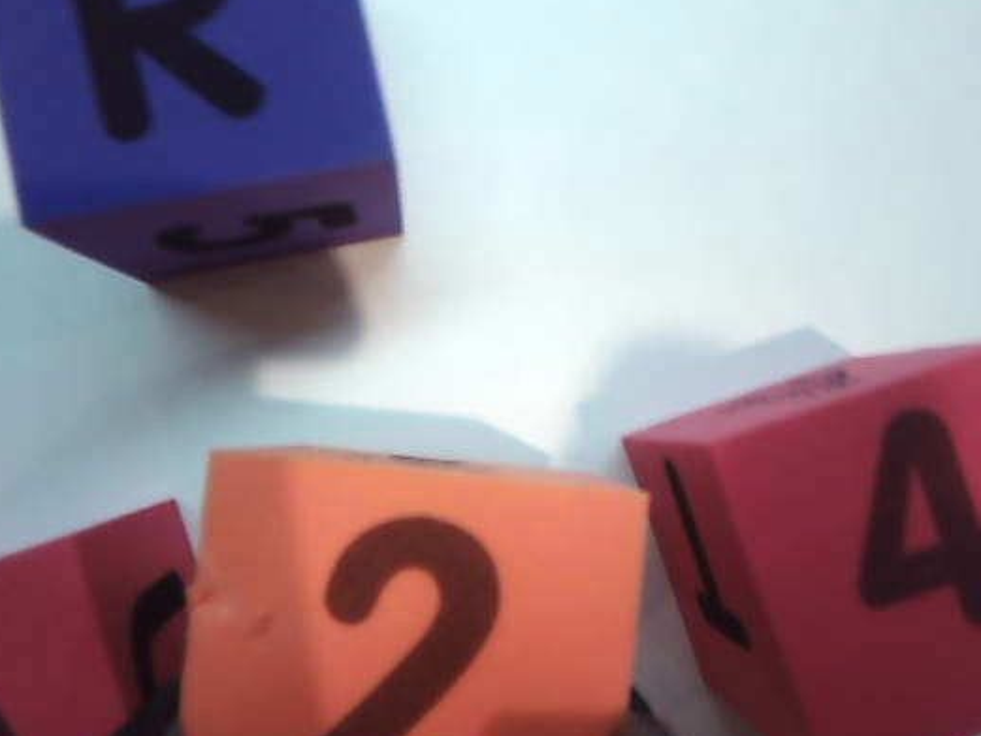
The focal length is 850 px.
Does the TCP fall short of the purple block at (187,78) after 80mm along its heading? no
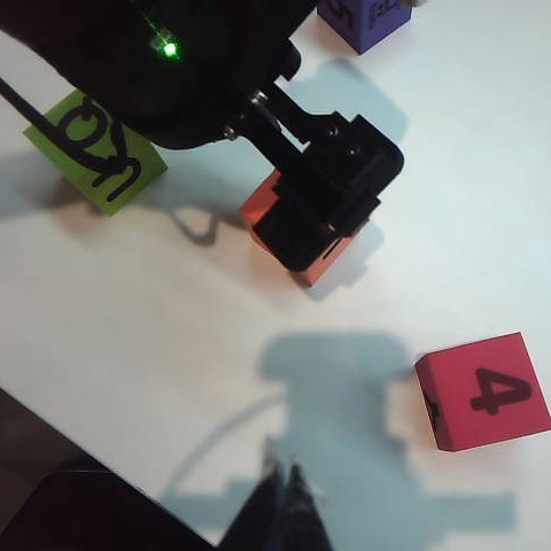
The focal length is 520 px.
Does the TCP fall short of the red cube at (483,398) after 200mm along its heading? no
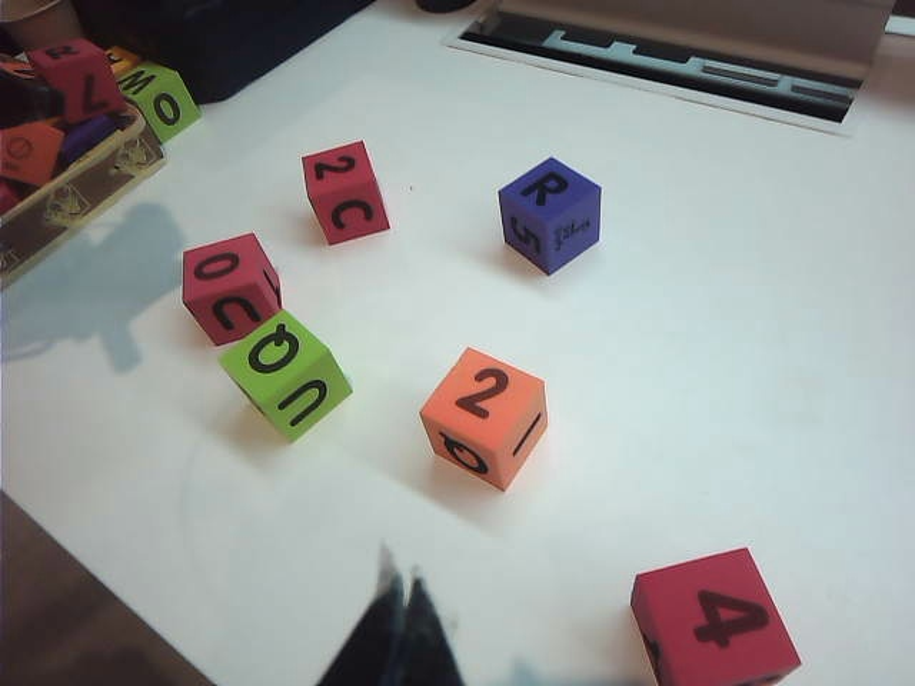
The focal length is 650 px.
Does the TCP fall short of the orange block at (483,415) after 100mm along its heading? yes
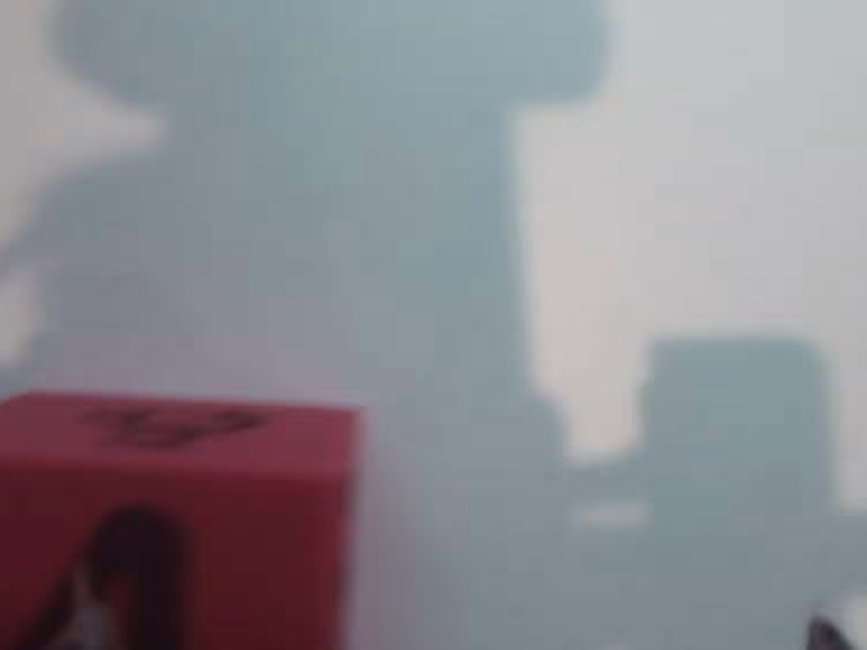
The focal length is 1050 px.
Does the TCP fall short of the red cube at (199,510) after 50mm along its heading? no
